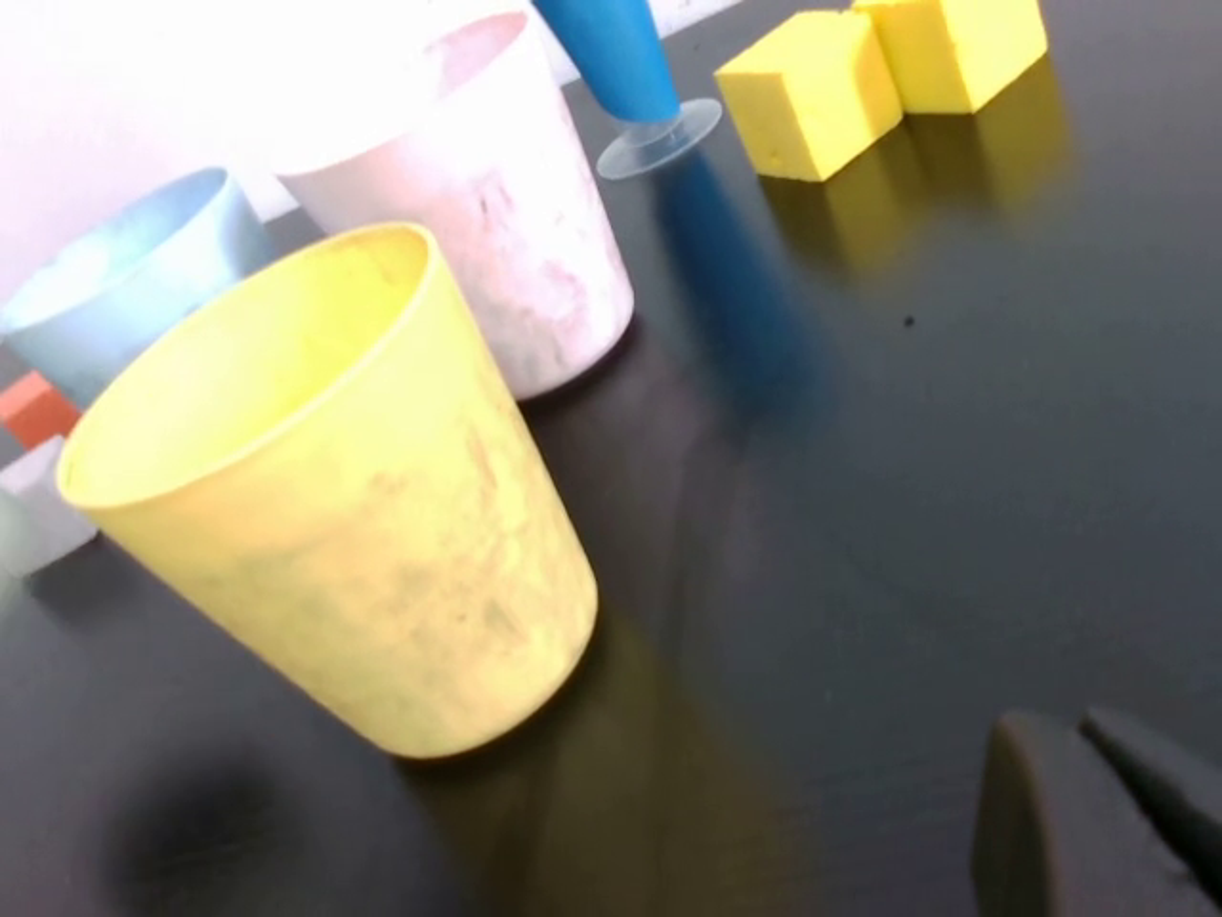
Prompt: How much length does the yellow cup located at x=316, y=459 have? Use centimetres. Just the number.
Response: 10

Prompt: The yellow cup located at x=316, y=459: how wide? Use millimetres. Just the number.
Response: 67

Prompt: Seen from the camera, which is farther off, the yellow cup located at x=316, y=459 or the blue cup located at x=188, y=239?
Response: blue cup

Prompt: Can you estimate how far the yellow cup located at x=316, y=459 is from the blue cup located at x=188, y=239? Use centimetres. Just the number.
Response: 15

